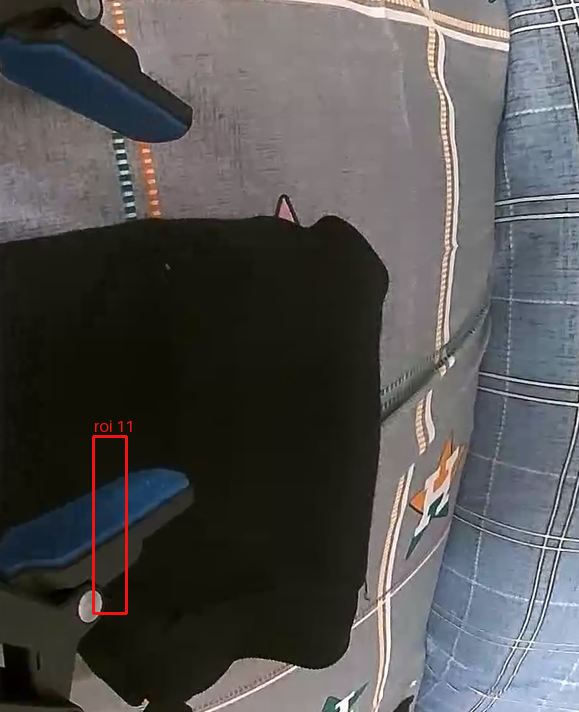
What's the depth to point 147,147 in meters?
0.157m
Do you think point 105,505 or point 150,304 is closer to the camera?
point 105,505
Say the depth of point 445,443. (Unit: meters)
0.365m
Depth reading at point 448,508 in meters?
0.416m
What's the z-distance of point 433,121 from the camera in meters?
0.255m
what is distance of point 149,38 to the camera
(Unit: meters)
0.142m
